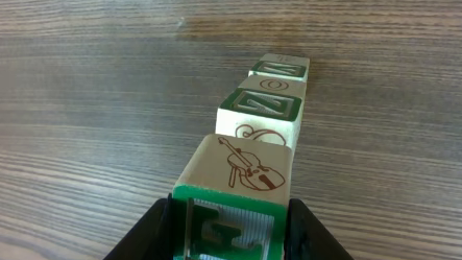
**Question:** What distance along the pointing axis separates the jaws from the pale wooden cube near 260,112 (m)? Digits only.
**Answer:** 0.044

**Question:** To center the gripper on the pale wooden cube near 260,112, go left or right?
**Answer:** right

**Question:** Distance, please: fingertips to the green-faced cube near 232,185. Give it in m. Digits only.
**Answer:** 0.012

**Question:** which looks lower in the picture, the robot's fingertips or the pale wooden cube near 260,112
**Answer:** the robot's fingertips

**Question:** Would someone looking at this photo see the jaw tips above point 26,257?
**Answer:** yes

